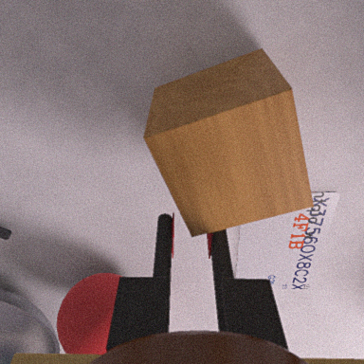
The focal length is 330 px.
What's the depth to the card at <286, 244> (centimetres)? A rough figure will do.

About 21cm.

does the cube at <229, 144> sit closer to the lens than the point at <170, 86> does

Yep

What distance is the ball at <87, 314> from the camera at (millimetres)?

Somewhere near 187mm.

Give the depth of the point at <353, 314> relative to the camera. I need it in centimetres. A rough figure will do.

Roughly 25cm from the viewpoint.

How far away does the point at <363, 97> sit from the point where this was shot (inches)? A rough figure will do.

It's about 6in away.

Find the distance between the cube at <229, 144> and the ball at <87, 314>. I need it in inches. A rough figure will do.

5in

